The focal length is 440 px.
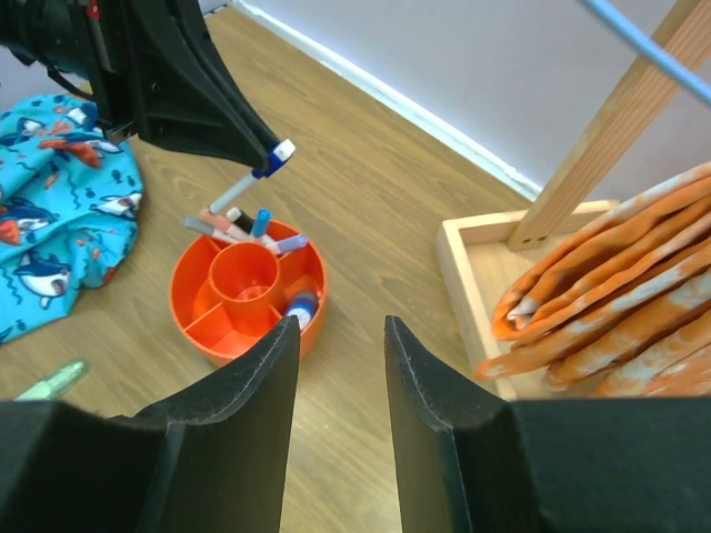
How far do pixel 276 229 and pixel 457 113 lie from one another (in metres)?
0.36

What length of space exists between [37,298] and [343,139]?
0.44 metres

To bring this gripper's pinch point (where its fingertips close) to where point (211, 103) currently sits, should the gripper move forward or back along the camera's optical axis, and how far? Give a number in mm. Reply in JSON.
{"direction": "forward", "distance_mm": 117}

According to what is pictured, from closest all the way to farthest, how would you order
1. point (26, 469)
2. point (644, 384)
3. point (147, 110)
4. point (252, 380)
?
point (26, 469), point (252, 380), point (147, 110), point (644, 384)

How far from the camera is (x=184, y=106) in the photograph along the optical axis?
0.893 feet

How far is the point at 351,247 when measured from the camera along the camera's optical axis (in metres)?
0.56

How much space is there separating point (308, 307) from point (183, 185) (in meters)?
0.29

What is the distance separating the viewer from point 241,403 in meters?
0.08

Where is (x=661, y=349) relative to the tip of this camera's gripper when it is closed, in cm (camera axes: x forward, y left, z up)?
(12.7, -20.0, -3.2)

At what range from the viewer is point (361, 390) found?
1.550 ft

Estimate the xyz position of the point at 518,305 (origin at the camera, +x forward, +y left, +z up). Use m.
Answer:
(0.316, -0.116, -0.027)

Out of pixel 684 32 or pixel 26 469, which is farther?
pixel 684 32

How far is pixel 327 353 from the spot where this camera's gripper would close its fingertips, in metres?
0.35

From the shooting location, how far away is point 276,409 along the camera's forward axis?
10.7cm

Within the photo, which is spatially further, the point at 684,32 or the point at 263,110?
the point at 263,110

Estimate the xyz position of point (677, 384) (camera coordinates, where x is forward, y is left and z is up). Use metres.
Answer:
(0.357, -0.264, -0.096)

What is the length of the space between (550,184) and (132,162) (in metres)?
0.50

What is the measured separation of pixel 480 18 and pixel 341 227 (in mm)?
307

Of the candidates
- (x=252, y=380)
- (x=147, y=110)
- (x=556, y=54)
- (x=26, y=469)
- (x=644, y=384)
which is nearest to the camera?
(x=26, y=469)

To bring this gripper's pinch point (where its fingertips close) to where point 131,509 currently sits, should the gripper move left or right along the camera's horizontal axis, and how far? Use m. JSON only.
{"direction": "left", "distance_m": 0.019}

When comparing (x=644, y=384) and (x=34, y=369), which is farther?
(x=34, y=369)

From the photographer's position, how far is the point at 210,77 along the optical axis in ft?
0.88

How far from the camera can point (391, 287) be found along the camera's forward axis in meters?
0.53

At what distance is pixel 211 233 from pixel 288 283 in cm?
9.1

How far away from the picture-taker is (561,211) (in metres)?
0.49

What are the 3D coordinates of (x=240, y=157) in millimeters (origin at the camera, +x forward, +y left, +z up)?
(290, 79, 74)

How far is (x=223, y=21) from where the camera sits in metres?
0.75
